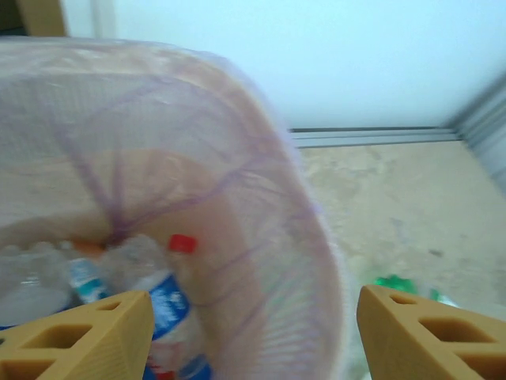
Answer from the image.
> left/right distance from the fingertips to the bin near <129, 138>
Give it in inches.
left: 4.3 inches
> How far does the TCP still need to travel forward to reach the level of the bin near <129, 138> (inches)?
about 7.8 inches
